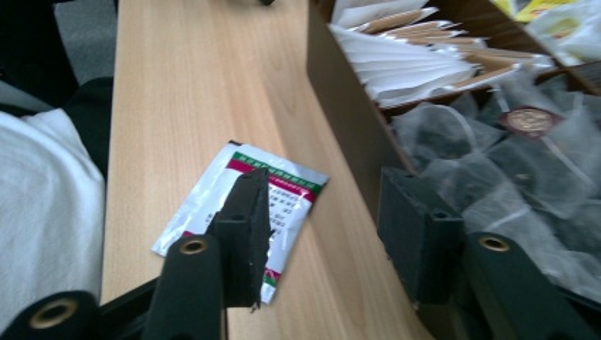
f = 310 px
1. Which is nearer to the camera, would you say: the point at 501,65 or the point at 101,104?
the point at 501,65
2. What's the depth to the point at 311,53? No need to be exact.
9 inches
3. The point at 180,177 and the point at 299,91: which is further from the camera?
the point at 299,91
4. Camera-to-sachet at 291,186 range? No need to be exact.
7 inches
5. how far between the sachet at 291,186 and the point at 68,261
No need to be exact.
6 inches
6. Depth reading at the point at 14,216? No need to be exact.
7 inches
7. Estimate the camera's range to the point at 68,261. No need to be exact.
7 inches
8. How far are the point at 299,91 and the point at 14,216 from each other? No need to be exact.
8 inches
